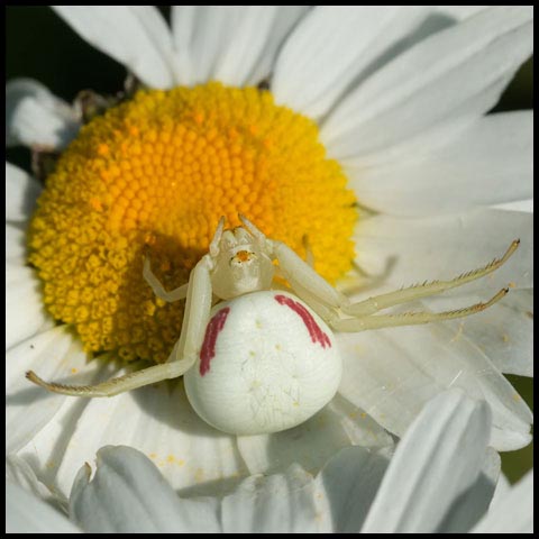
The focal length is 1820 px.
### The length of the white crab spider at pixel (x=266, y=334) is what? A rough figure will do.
I make the white crab spider at pixel (x=266, y=334) about 24mm.

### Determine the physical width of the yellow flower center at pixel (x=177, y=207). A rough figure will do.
Maybe 16mm.

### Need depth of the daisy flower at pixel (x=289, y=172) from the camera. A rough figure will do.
It's 93mm away.

